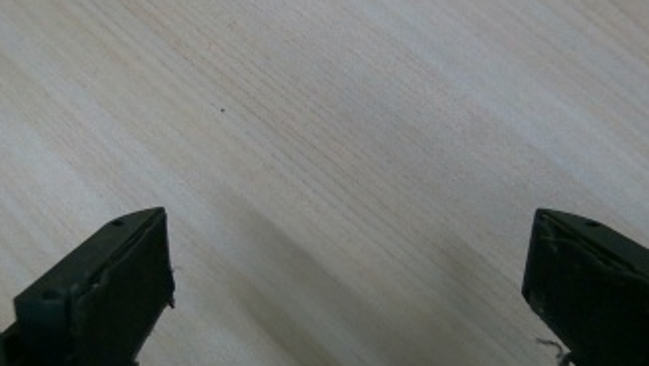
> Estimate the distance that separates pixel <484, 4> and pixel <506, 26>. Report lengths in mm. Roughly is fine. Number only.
9
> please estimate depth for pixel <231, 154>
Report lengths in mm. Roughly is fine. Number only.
128
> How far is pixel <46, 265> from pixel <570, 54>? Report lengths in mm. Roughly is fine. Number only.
165
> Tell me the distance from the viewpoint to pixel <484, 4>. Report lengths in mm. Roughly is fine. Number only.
131
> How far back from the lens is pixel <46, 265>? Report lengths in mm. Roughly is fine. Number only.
124
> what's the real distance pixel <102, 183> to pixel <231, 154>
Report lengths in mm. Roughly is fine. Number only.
40
